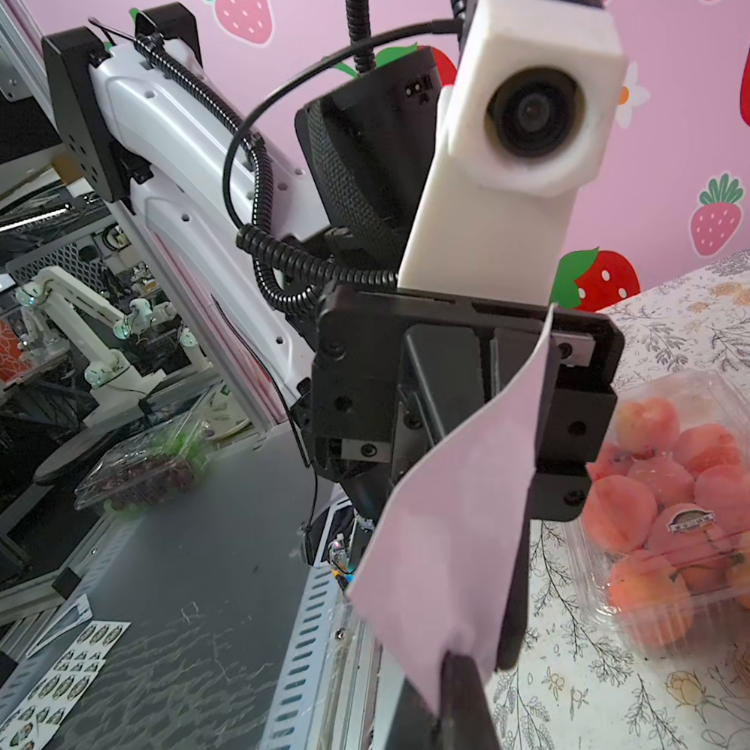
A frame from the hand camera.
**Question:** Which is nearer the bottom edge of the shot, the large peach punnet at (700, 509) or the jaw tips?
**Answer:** The jaw tips are closer to the bottom edge than the large peach punnet at (700, 509).

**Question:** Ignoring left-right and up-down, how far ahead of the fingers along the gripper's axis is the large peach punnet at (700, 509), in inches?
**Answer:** The large peach punnet at (700, 509): 7.0 inches.

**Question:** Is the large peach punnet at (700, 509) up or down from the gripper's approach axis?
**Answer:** You'd move down.

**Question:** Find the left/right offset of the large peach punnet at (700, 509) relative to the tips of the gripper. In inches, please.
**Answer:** 6.0 inches to the right, approximately.

